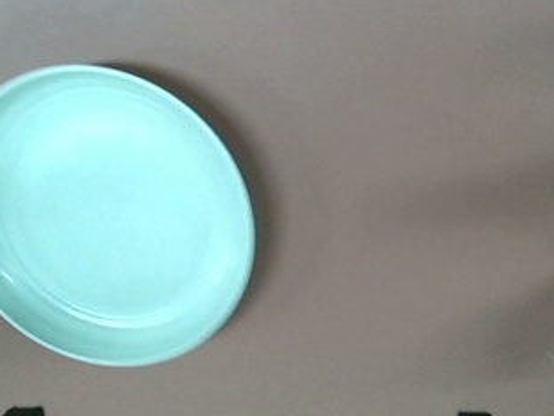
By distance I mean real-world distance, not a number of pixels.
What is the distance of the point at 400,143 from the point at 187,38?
142 mm

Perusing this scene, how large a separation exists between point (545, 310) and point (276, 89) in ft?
0.72

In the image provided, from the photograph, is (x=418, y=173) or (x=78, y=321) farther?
(x=78, y=321)

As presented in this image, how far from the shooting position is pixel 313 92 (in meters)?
0.41

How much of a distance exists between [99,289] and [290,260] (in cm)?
13.2

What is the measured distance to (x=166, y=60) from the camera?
422 millimetres

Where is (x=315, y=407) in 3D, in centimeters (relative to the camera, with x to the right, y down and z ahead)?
(2.7, 13.8, 48.8)

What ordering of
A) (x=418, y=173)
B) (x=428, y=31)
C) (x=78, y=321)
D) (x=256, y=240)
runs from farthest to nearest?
(x=78, y=321), (x=256, y=240), (x=418, y=173), (x=428, y=31)

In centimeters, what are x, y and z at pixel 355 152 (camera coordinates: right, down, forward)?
(4.8, -3.4, 42.1)

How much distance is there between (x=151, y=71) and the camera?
0.43m

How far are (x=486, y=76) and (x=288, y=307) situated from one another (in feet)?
0.64

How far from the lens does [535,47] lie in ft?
1.25

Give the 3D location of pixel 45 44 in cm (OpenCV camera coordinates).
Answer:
(-14.3, -10.2, 43.2)

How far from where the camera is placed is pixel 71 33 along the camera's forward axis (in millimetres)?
427

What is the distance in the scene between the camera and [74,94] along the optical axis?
0.43 meters

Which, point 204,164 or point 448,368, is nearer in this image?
point 204,164

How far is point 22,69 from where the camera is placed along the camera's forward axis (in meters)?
0.44

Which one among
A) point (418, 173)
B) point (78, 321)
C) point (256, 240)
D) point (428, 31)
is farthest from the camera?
point (78, 321)

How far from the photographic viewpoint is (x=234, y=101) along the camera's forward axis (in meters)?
0.42

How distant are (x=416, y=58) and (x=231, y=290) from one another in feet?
0.59

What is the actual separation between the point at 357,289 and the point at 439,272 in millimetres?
54

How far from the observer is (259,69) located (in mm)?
414
